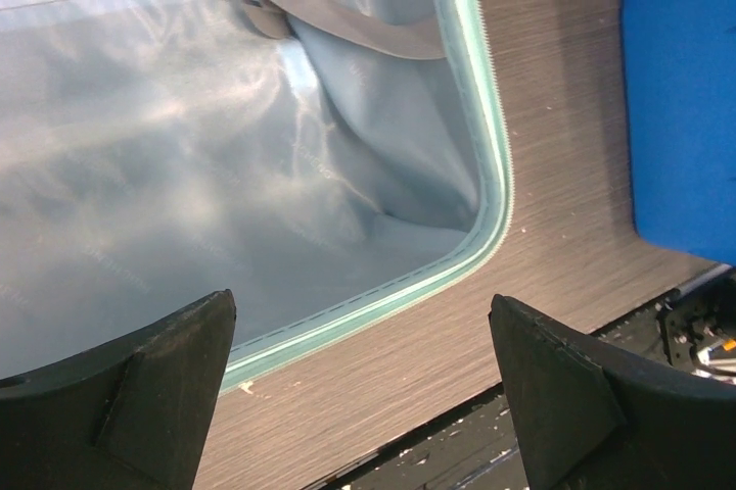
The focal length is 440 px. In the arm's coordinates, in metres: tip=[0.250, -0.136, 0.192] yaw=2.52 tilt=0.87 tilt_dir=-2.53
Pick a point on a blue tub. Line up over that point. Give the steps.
Blue tub: at (714, 111)
Going straight down, the gripper lands at: (275, 259)
Gap right in the image ≈ 0.331 m
Gap up in the image ≈ 0.112 m
Image right, in the arm's axes = (cos(yaw), sin(yaw)) = (cos(2.52), sin(2.52)) = (-0.813, 0.582)
Image up, in the arm's axes = (-sin(yaw), cos(yaw)) = (-0.582, -0.813)
Move = gap right · image right + gap up · image up = 0.331 · (-0.813, 0.582) + 0.112 · (-0.582, -0.813) = (-0.334, 0.102) m
Target = tip + move = (0.250, -0.136) + (-0.334, 0.102) = (-0.084, -0.034) m
Length of the move = √((-0.334)² + 0.102²) = 0.349 m
Already lined up (within 0.02 m)? 0.349 ≥ 0.02, so no
